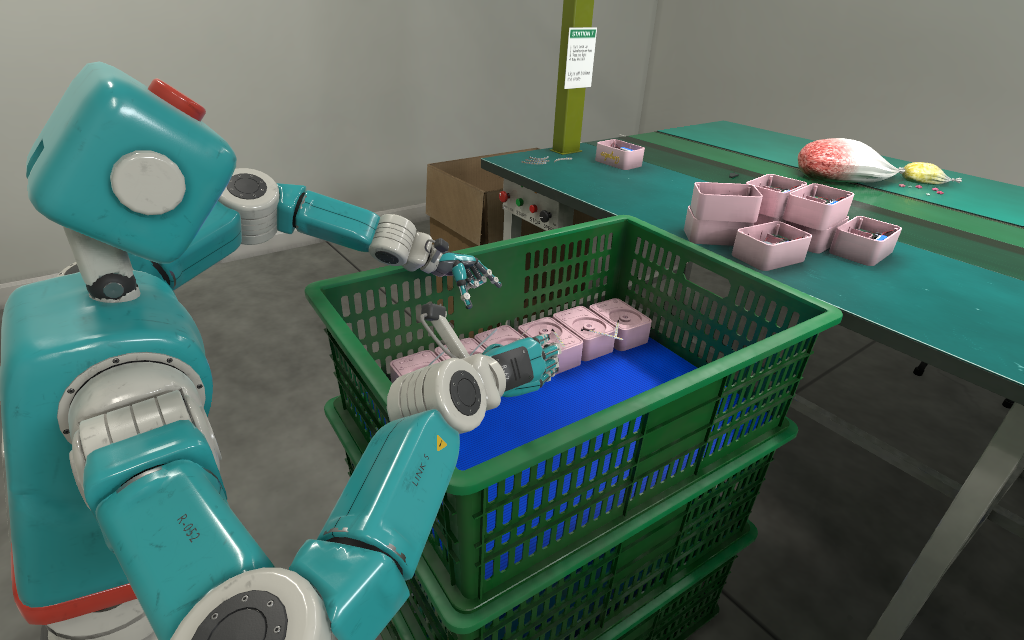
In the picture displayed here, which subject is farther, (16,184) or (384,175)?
(384,175)

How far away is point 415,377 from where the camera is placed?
43.7 cm

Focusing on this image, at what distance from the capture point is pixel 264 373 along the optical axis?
6.325ft

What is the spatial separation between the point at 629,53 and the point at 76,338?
148.26 inches

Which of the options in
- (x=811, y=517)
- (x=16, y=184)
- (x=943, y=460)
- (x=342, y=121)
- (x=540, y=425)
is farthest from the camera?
(x=342, y=121)

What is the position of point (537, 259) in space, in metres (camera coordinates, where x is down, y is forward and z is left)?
(-0.221, 2.074, -0.093)

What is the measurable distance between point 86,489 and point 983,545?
1867mm

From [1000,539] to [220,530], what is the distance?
6.081 feet

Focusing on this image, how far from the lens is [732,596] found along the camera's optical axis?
1281 millimetres

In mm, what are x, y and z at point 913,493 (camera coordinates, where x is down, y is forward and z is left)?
(481, 1571, -1114)

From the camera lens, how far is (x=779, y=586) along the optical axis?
130.7 cm

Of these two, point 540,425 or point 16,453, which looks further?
point 540,425

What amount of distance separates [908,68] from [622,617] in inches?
114.02

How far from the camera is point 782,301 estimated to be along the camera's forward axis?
92.0 cm

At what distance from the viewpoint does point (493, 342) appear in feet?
3.441

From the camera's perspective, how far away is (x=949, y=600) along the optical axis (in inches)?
50.93

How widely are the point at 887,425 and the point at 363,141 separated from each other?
2.506 metres

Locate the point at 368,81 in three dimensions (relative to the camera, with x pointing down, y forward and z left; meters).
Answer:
(-1.139, 2.704, 0.685)

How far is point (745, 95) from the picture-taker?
329.0cm

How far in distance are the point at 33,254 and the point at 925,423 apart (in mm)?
3285

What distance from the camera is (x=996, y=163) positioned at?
2473 millimetres

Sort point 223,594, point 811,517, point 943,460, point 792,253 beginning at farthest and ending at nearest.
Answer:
point 943,460 > point 811,517 > point 792,253 > point 223,594
